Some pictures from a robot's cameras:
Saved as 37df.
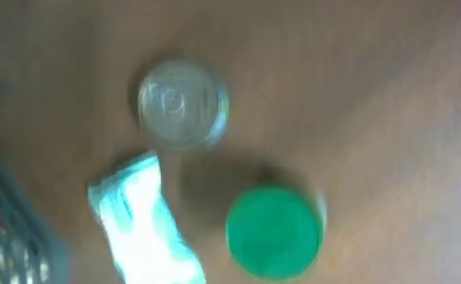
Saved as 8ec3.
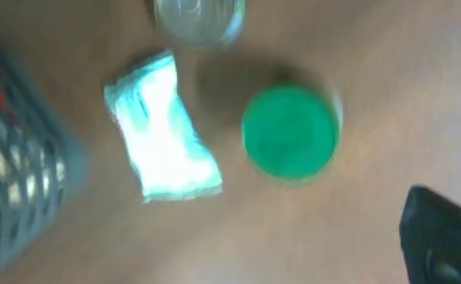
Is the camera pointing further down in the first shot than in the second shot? No
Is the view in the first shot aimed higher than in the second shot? Yes
